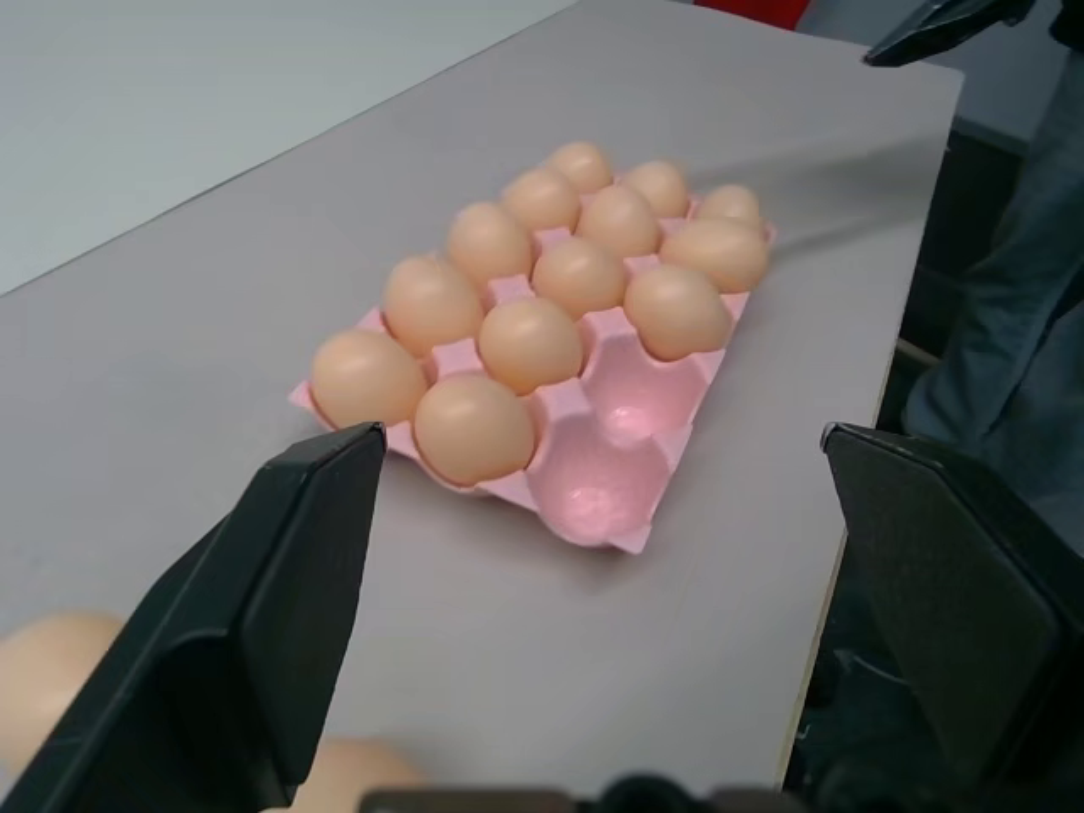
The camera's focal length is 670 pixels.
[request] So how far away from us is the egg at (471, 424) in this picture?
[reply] 21.4 cm
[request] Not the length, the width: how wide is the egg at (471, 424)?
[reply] 3.8 cm
